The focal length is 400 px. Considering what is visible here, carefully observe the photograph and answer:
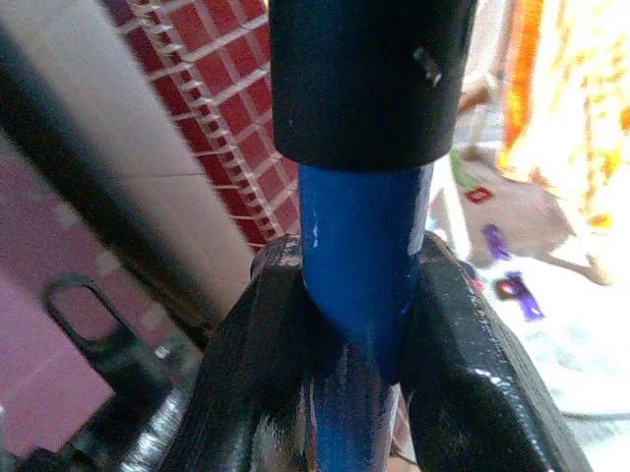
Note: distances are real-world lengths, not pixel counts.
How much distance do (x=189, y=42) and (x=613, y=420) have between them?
0.962m

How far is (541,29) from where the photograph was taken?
0.784 metres

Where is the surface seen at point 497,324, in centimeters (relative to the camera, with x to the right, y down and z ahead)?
(2.8, 1.4, 6.1)

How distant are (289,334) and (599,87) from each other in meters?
1.033

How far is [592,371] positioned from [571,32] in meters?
0.697

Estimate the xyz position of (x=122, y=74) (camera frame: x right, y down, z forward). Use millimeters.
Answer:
(-218, -182, 454)

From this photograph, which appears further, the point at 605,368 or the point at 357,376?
the point at 605,368

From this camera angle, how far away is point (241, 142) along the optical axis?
1.484 feet

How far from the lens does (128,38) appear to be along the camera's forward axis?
1.290ft

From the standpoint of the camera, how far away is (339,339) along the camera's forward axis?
6.9 centimetres

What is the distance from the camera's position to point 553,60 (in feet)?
2.654

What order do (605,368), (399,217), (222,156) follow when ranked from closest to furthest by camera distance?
1. (399,217)
2. (222,156)
3. (605,368)

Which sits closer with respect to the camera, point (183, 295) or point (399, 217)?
point (399, 217)

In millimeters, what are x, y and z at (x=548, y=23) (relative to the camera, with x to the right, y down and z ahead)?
(460, -412, 777)

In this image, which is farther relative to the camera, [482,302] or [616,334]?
[616,334]

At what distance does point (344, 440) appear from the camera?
8.9 centimetres

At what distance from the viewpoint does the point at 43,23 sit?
1.556ft

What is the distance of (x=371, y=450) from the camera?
93 mm

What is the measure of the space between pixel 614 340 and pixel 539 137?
0.471m

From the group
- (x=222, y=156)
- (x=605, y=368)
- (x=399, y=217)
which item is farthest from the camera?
(x=605, y=368)

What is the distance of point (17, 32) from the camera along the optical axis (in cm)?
52.6

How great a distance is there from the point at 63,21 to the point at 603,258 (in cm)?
117.3
